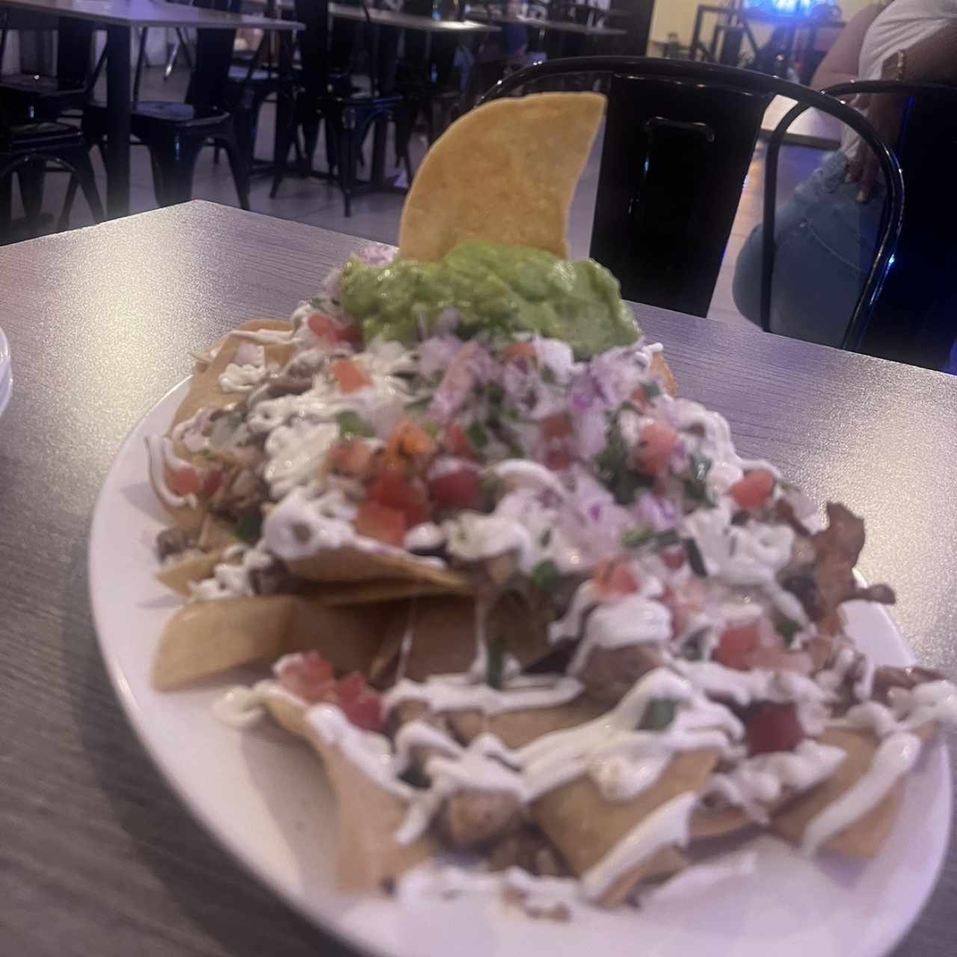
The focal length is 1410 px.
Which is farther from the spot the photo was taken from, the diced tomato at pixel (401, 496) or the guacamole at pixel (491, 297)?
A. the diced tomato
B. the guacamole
B. the guacamole
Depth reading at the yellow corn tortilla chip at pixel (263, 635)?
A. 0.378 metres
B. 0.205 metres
A. 0.378 metres
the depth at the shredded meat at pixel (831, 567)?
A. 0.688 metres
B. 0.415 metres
B. 0.415 metres
